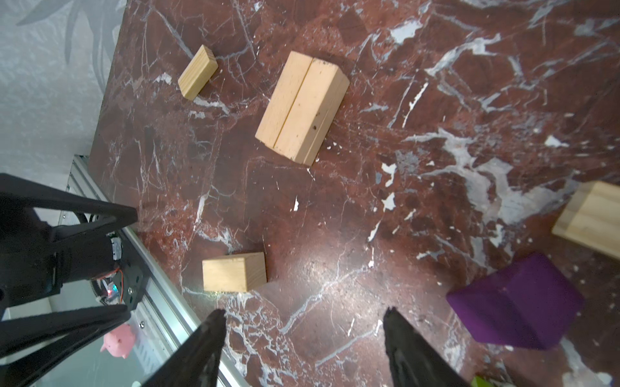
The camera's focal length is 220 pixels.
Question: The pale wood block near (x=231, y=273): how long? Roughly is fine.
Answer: 65 mm

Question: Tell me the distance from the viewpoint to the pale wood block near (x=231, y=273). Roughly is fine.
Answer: 206 mm

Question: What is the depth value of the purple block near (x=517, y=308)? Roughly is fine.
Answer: 107 mm

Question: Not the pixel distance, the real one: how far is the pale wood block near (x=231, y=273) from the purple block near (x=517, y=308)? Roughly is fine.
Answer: 200 mm

